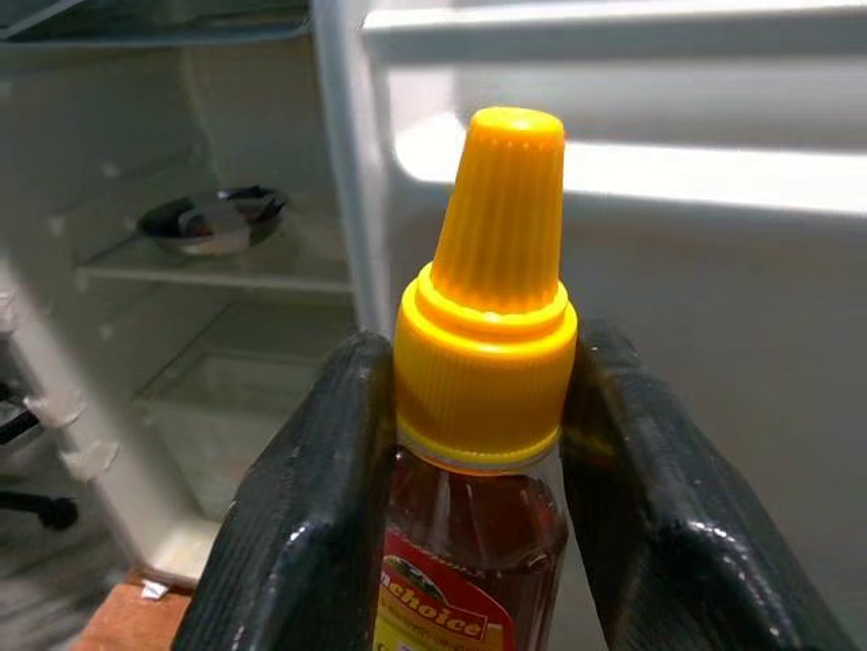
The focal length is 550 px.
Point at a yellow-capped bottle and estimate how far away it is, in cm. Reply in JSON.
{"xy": [485, 332], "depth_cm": 7.2}
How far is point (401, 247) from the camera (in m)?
0.208
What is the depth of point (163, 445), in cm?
72.2
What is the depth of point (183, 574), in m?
0.726
